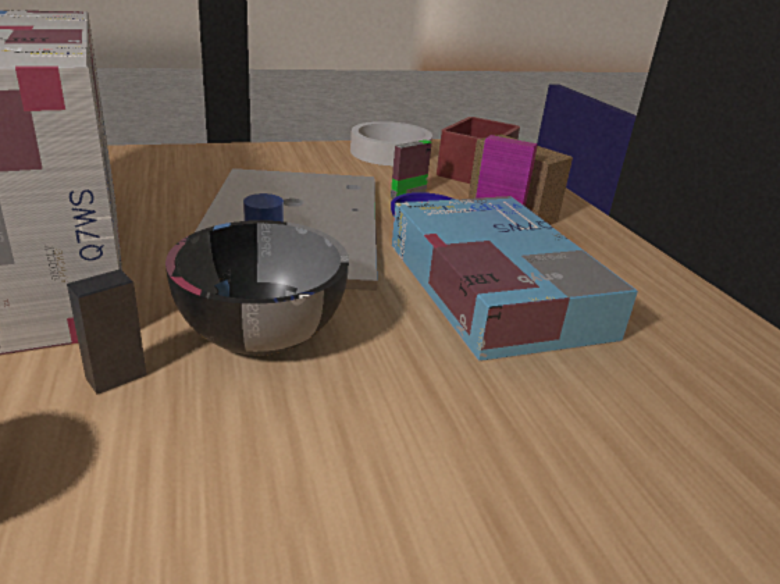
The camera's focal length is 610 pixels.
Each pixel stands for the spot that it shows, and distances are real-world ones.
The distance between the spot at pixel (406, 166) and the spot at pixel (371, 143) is 0.105 meters.
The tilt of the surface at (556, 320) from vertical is 0 deg.
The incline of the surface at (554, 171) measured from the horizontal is 89 deg.
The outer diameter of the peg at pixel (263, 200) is 0.030 meters.
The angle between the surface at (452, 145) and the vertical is 0 deg.
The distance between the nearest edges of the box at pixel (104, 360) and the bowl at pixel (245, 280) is 0.022 meters.
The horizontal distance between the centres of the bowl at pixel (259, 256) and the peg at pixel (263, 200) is 0.117 meters.
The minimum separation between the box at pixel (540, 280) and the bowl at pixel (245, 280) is 0.067 meters.
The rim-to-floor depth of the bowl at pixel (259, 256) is 0.046 meters.
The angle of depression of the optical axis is 30 deg.
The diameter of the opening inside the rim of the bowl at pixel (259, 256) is 0.093 meters.
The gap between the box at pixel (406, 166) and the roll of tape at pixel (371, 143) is 0.072 meters.
